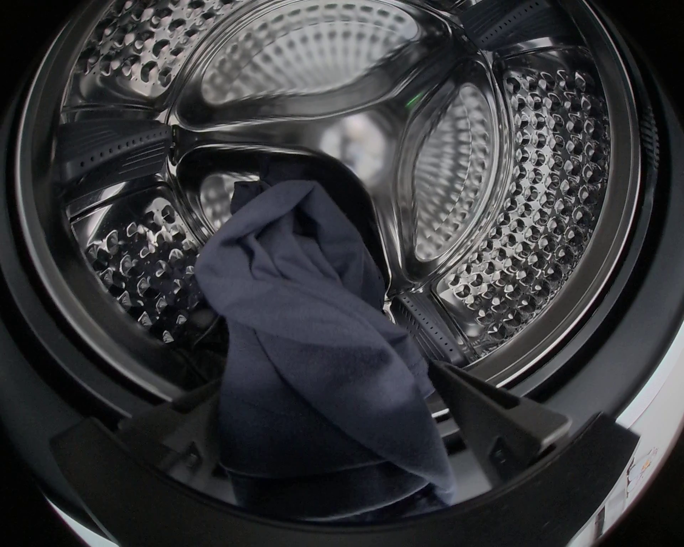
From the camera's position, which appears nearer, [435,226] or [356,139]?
[356,139]

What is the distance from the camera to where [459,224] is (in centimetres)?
26.7

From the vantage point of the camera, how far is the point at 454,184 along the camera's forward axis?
9.44 inches

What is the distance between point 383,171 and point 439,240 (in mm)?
158

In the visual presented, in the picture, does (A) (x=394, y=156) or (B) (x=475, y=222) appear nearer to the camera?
(A) (x=394, y=156)

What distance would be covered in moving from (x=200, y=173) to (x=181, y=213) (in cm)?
5.9

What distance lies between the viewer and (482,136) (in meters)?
0.188

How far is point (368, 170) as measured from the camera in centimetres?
19.2

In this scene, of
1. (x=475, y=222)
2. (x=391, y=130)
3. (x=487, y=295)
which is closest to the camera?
(x=391, y=130)

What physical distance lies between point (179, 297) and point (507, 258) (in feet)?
1.360

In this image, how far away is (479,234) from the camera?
0.247 metres

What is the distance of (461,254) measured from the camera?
0.874 ft

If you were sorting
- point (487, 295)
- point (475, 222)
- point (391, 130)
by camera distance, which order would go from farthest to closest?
1. point (475, 222)
2. point (487, 295)
3. point (391, 130)

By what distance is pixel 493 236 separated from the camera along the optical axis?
8.88 inches

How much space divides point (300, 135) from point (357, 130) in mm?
60

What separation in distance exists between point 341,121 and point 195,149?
0.182 m

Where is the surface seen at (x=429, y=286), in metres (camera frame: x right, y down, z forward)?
(0.154, 0.024, 0.303)

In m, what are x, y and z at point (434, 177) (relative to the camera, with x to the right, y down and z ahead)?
(0.128, -0.132, 0.220)

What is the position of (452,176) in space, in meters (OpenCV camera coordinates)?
(0.168, -0.144, 0.232)

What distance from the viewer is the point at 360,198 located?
0.212m

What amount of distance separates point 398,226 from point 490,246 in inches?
5.75

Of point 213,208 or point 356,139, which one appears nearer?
point 356,139

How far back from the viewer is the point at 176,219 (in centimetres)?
18.4
